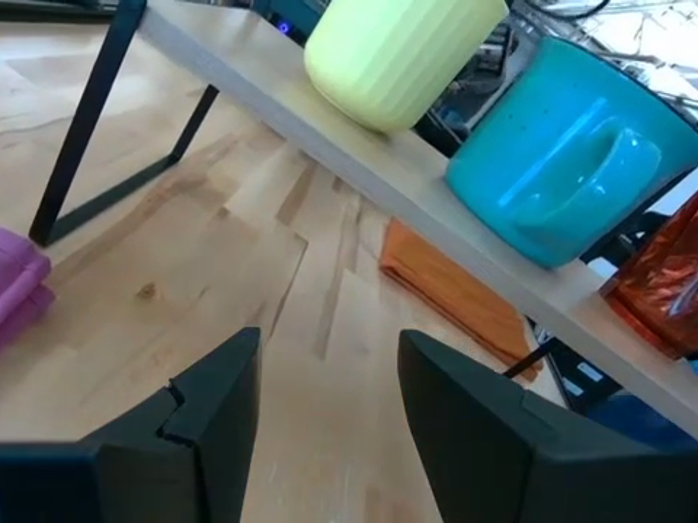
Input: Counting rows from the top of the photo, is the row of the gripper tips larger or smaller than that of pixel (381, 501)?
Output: Smaller
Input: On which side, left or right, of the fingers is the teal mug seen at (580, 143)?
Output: Right
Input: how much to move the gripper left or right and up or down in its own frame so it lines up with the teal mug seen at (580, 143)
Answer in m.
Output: 0.163 meters right / 0.030 meters up
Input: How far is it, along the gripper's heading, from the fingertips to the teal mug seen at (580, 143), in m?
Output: 0.190 meters
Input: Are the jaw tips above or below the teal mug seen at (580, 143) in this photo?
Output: Below
